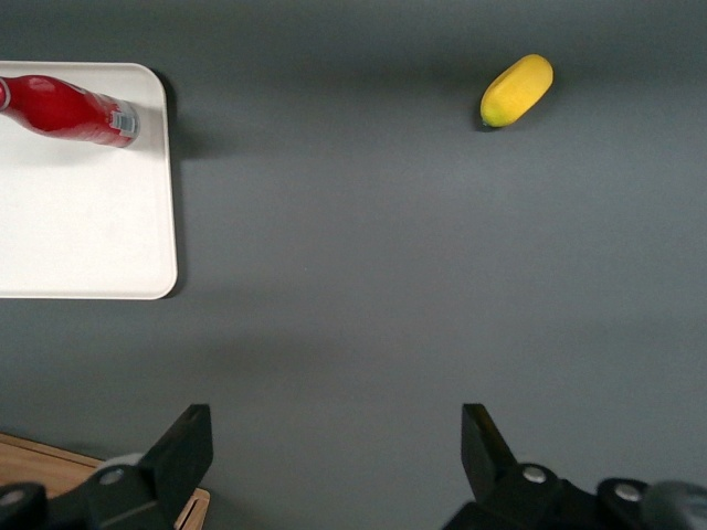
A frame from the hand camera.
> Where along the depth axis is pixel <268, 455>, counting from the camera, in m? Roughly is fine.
About 0.56 m
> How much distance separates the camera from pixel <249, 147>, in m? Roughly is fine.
About 0.49 m
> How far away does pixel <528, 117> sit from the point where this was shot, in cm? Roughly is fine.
About 48 cm
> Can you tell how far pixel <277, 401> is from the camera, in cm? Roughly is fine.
About 54 cm
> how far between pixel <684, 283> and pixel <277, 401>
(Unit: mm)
About 529 mm
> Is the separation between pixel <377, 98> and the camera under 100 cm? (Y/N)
Y
